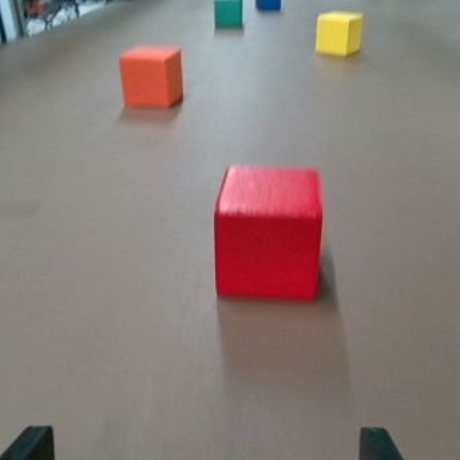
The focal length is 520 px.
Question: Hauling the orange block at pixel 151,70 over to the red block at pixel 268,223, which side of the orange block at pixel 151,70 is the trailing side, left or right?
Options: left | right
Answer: left

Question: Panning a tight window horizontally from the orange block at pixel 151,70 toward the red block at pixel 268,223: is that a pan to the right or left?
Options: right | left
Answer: right

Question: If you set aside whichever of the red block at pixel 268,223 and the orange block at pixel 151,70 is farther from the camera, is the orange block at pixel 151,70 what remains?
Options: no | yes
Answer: no

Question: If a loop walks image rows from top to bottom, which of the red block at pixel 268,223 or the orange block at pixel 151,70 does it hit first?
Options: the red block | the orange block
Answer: the orange block

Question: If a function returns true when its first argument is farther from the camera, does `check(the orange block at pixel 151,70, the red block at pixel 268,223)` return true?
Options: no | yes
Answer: yes

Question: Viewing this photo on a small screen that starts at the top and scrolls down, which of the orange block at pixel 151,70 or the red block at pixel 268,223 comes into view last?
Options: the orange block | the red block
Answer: the red block

